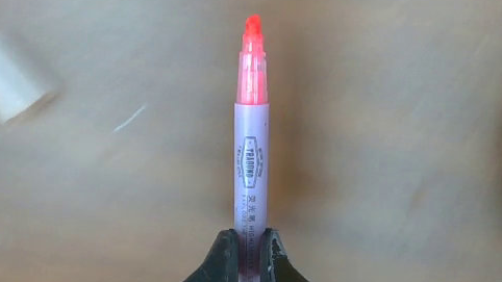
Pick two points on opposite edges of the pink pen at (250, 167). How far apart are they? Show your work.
Physical size ≈ 1.0 cm
Edge pixels: (235, 167), (267, 167)
Size in the image = 267 - 235 = 32 px
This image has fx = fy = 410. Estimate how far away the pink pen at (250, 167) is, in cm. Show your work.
Distance = focal length × physical size / size in the image = 410 × 1.0 / 32 = 12.8 cm
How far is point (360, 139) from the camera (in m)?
0.163
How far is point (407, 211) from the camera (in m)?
0.173
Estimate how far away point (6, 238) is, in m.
0.195
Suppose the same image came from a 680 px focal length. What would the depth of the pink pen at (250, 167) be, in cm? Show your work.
Distance = focal length × physical size / size in the image = 680 × 1.0 / 32 = 21.2 cm
